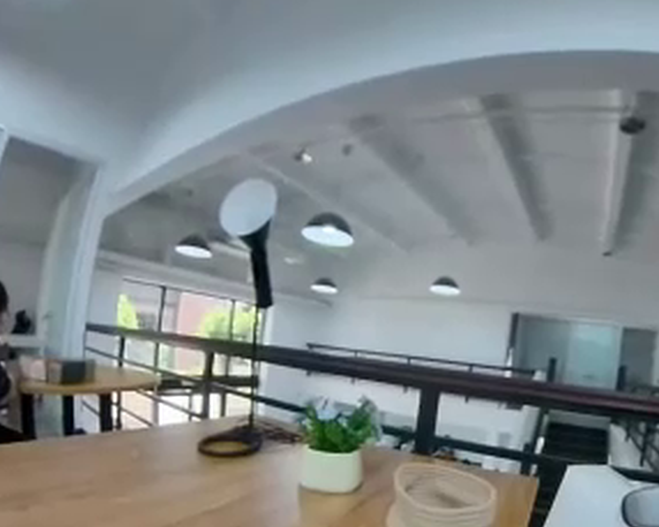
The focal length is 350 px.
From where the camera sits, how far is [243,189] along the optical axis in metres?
0.973

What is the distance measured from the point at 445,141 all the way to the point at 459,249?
2.741 m

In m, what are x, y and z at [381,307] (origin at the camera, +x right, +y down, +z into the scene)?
(1.004, 0.856, 7.132)

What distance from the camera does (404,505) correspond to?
1.302 feet

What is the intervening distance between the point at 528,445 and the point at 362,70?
5.002 m

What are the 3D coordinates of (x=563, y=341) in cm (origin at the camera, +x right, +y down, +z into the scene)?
(399.4, 121.3, 508.8)

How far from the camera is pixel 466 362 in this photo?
5754 mm

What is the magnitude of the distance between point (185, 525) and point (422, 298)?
6.582 m

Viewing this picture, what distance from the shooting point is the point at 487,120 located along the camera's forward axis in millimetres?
3756

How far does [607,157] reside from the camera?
3500 mm

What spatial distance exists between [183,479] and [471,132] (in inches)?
174.91

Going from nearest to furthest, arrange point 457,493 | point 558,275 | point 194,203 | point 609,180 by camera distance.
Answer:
point 457,493 → point 609,180 → point 558,275 → point 194,203

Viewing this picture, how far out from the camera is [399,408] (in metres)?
5.818

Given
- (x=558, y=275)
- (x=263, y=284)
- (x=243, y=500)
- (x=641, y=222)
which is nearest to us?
(x=243, y=500)

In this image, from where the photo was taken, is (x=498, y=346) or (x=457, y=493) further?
(x=498, y=346)

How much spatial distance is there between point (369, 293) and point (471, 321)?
87.58 inches

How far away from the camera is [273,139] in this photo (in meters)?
2.326

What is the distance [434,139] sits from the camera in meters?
4.488

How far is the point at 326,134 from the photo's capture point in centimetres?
475.8

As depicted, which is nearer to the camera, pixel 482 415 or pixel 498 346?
pixel 482 415

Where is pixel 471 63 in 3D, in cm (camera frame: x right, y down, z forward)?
(48.7, -83.5, 133.2)

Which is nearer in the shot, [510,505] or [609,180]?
[510,505]

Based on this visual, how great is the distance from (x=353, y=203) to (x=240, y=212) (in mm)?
5755
